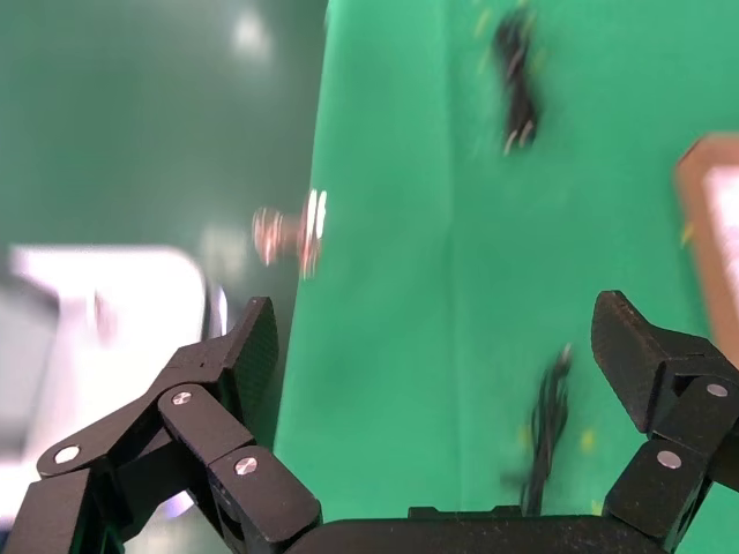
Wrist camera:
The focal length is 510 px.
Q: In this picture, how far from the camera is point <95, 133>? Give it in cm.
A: 54.9cm.
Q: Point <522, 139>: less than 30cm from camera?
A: No.
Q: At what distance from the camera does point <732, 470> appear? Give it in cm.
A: 9.4cm.
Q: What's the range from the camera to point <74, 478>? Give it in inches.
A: 3.3in.
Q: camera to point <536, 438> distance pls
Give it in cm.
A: 41.5cm.
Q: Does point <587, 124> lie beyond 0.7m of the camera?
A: No.
